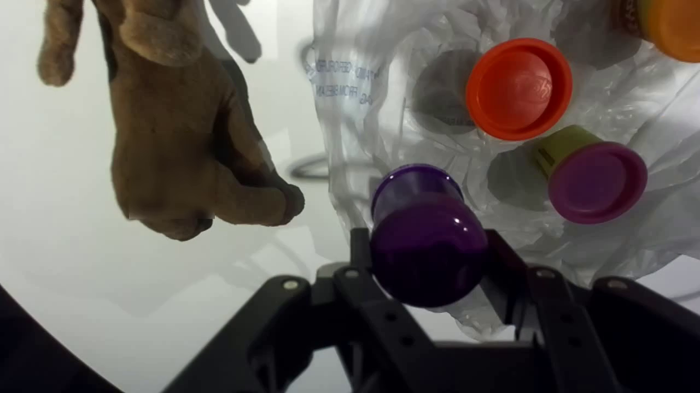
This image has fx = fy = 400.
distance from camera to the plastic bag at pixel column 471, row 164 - 11.1 inches
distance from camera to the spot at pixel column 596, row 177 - 9.1 inches
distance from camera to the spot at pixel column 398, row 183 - 7.0 inches
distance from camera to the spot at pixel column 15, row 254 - 14.5 inches
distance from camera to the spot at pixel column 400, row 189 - 6.7 inches
